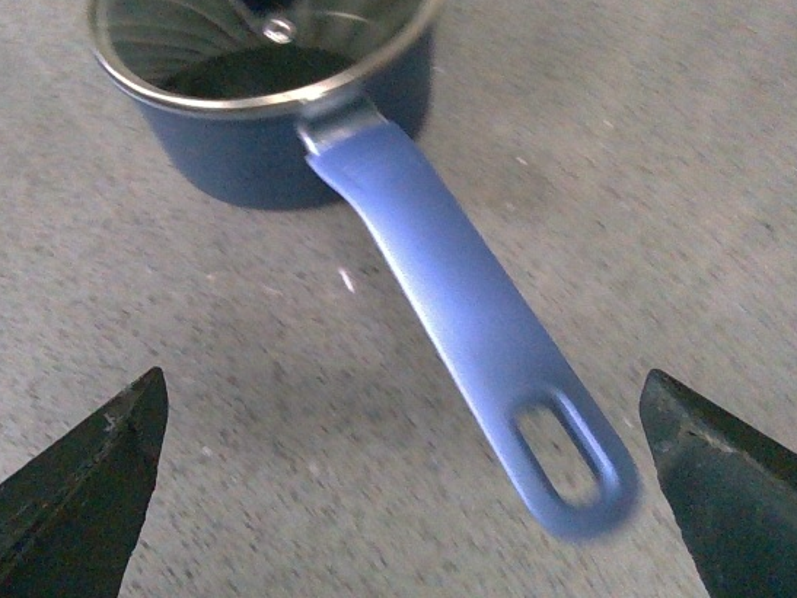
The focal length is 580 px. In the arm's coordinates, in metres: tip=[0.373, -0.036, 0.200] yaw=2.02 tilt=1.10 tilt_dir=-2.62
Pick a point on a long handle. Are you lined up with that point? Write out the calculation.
Long handle: pixel (507, 365)
Where the gripper would land if it went straight down: (415, 522)
Offset right in the image: about 0.030 m
Offset up in the image: about 0.025 m
Image right, in the arm's axes = (cos(yaw), sin(yaw)) = (cos(2.02), sin(2.02)) = (-0.434, 0.901)
Image up, in the arm's axes = (-sin(yaw), cos(yaw)) = (-0.901, -0.434)
Move = offset right * image right + offset up * image up = 0.030 * (-0.434, 0.901) + 0.025 * (-0.901, -0.434) = (-0.036, 0.016) m
Target = tip + move = (0.373, -0.036) + (-0.036, 0.016) = (0.337, -0.020) m
Distance to move = sqrt((-0.036)^2 + 0.016^2) = 0.039 m
Lined up (within 0.02 m)? 0.039 >= 0.02, so no
